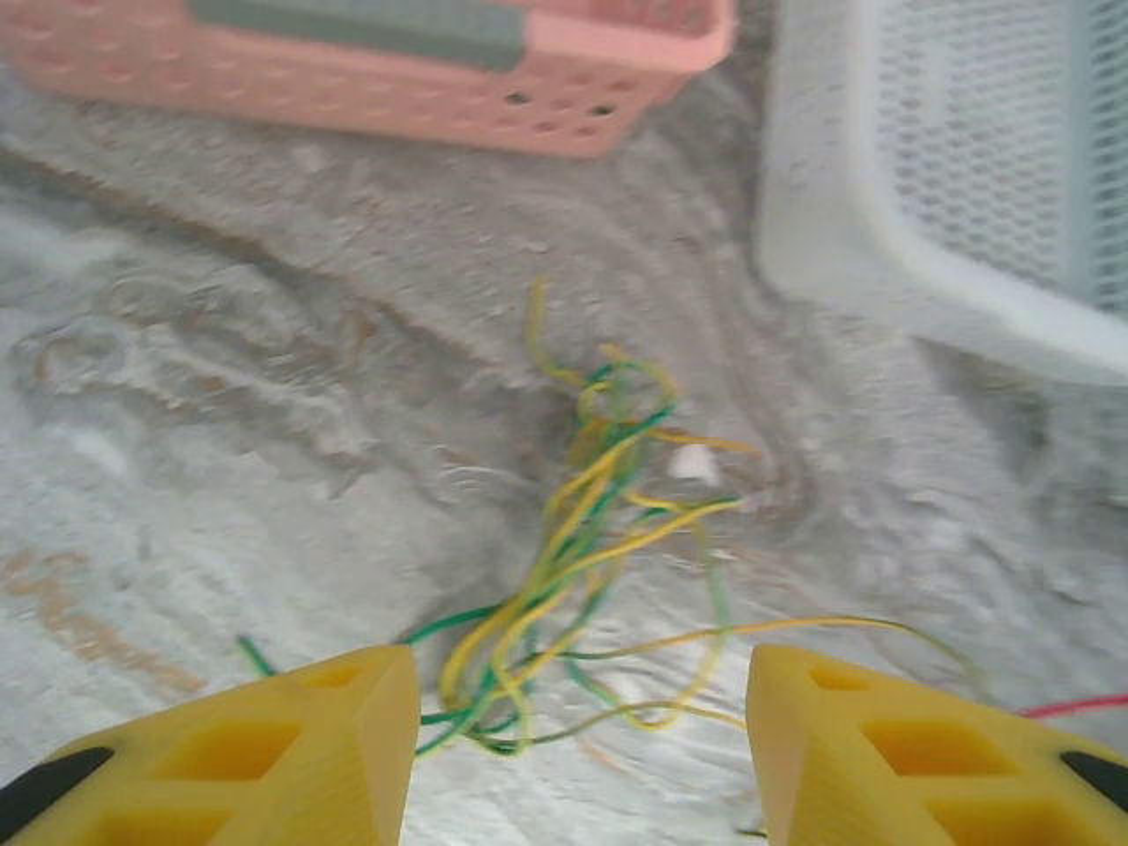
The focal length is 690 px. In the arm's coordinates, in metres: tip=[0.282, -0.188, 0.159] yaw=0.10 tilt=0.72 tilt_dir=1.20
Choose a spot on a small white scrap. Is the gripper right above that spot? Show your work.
Small white scrap: pixel (691, 462)
Where the gripper would land: (418, 607)
Offset right in the picture ≈ 0.104 m
Offset up in the picture ≈ 0.052 m
Picture right, in the arm's axes = (cos(yaw), sin(yaw)) = (cos(0.10), sin(0.10)) = (0.995, 0.100)
Picture up, in the arm's axes = (-sin(yaw), cos(yaw)) = (-0.100, 0.995)
Move = offset right × picture right + offset up × picture up = 0.104 × (0.995, 0.100) + 0.052 × (-0.100, 0.995) = (0.098, 0.062) m
New position = tip + move = (0.282, -0.188) + (0.098, 0.062) = (0.380, -0.126) m
Distance to move = √(0.098² + 0.062²) = 0.116 m
Lined up (within 0.02 m)? 0.116 ≥ 0.02, so no
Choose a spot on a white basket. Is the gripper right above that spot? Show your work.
White basket: pixel (945, 184)
Where the gripper would land: (418, 607)
Offset right in the picture ≈ 0.247 m
Offset up in the picture ≈ 0.194 m
Picture right, in the arm's axes = (cos(yaw), sin(yaw)) = (cos(0.10), sin(0.10)) = (0.995, 0.100)
Picture up, in the arm's axes = (-sin(yaw), cos(yaw)) = (-0.100, 0.995)
Move = offset right × picture right + offset up × picture up = 0.247 × (0.995, 0.100) + 0.194 × (-0.100, 0.995) = (0.226, 0.218) m
New position = tip + move = (0.282, -0.188) + (0.226, 0.218) = (0.508, 0.030) m
Distance to move = √(0.226² + 0.218²) = 0.314 m
Lined up (within 0.02 m)? 0.314 ≥ 0.02, so no
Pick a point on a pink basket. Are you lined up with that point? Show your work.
Pink basket: pixel (601, 60)
Where the gripper would land: (418, 607)
Offset right in the picture ≈ 0.032 m
Offset up in the picture ≈ 0.151 m
Picture right, in the arm's axes = (cos(yaw), sin(yaw)) = (cos(0.10), sin(0.10)) = (0.995, 0.100)
Picture up, in the arm's axes = (-sin(yaw), cos(yaw)) = (-0.100, 0.995)
Move = offset right × picture right + offset up × picture up = 0.032 × (0.995, 0.100) + 0.151 × (-0.100, 0.995) = (0.017, 0.153) m
New position = tip + move = (0.282, -0.188) + (0.017, 0.153) = (0.299, -0.035) m
Distance to move = √(0.017² + 0.153²) = 0.154 m
Lined up (within 0.02 m)? 0.154 ≥ 0.02, so no
